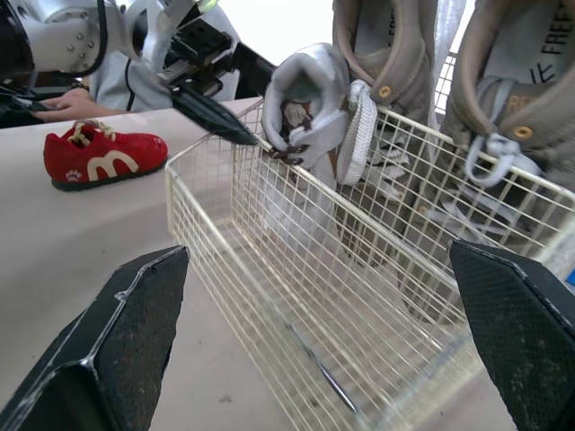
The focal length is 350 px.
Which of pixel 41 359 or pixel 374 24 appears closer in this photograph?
pixel 41 359

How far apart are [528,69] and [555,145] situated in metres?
0.055

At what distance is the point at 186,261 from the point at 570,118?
0.197 meters

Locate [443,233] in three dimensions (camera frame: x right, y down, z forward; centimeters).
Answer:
(11.6, 1.2, 26.1)

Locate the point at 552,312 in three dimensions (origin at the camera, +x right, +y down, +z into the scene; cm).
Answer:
(4.7, 1.7, 6.2)

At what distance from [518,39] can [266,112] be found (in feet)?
0.537

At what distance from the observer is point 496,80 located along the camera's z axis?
7.97 inches

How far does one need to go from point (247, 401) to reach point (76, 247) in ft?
0.755

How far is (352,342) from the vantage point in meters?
0.286

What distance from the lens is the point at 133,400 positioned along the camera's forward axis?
0.065 meters

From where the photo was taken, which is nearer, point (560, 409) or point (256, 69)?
point (560, 409)

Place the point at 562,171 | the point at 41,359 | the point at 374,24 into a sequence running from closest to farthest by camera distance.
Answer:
the point at 41,359 < the point at 562,171 < the point at 374,24

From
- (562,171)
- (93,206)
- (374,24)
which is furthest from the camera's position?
(93,206)

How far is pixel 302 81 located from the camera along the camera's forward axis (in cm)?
25.5

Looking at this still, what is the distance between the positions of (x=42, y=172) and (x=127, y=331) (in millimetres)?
486

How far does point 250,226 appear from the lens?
14.82 inches

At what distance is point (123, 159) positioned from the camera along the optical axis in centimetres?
44.1

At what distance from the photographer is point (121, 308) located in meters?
0.065

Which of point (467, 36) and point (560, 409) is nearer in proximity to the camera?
point (560, 409)

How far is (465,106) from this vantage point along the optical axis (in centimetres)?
20.7

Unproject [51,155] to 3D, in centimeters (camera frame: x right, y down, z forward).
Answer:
(-27.8, -7.3, 40.7)

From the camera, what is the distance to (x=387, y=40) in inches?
10.16
